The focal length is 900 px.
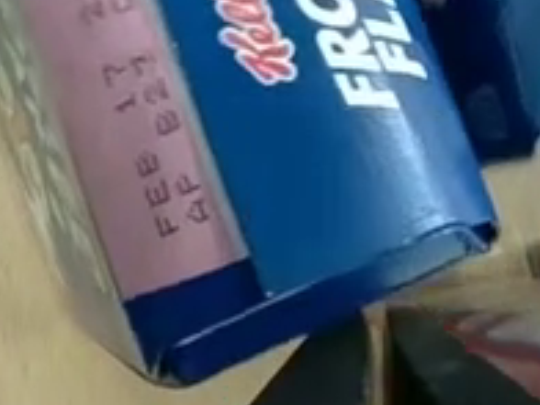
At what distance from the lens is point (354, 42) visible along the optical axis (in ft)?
0.306

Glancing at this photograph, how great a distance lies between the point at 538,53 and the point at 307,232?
0.116ft

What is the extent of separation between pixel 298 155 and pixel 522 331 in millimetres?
63

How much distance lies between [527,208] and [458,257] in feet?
0.485

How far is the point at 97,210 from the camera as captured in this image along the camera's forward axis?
3.67 inches

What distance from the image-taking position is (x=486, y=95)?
10.7cm

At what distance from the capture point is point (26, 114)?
0.108 meters

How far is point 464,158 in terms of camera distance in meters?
0.099

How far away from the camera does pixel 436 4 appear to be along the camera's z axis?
11.0cm

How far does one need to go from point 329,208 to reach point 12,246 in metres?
0.126

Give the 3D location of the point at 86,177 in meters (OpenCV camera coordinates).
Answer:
(-0.019, -0.003, 0.094)

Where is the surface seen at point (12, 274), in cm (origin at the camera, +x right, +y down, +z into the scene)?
(-5.6, 1.6, 20.0)

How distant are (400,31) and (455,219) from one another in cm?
2.1

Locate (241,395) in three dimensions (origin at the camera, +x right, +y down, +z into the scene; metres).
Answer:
(-0.007, 0.045, 0.213)

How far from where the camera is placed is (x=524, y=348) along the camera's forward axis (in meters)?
0.129

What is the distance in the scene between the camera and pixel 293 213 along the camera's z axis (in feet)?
0.295

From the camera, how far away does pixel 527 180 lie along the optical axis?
0.237 m
